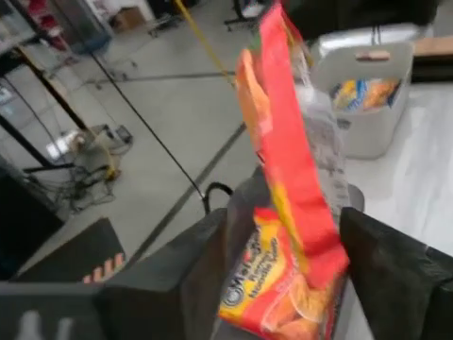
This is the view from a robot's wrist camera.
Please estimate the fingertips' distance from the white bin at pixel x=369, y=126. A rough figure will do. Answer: 31 centimeters
